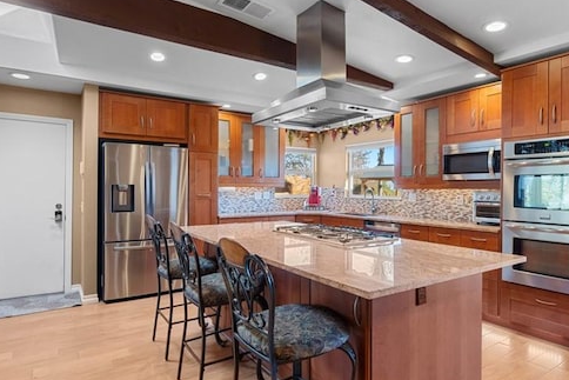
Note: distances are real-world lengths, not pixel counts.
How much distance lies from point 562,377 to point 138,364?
9.69 ft

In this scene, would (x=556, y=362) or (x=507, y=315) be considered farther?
(x=507, y=315)

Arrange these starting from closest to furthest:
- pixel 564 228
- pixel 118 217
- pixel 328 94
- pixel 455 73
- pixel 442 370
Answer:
pixel 442 370 → pixel 328 94 → pixel 564 228 → pixel 455 73 → pixel 118 217

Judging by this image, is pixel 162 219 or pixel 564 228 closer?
pixel 564 228

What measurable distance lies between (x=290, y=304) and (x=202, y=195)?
9.17ft

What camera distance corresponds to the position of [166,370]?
8.83 feet

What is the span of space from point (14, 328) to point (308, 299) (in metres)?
2.94

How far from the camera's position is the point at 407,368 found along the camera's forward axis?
5.83 feet

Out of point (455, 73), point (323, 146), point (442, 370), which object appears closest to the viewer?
point (442, 370)

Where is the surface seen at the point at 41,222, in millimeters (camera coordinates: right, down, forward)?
(-2793, 375, 4489)

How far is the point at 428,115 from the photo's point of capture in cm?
421

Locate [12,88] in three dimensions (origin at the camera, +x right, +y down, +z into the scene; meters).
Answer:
(-2.95, -1.11, 4.22)

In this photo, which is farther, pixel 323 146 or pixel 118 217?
pixel 323 146

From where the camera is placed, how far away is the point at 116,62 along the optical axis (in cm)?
372

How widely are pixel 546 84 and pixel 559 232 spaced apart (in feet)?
3.96

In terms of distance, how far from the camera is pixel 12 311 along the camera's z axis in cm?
394

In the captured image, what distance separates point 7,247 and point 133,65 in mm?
2514

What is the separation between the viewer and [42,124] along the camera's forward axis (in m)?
4.45

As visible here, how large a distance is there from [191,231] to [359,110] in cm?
173

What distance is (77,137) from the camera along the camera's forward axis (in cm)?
461

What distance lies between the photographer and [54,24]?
2.98m

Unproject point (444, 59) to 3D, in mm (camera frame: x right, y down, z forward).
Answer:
(1479, -1201, 3304)

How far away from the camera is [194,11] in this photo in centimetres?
279
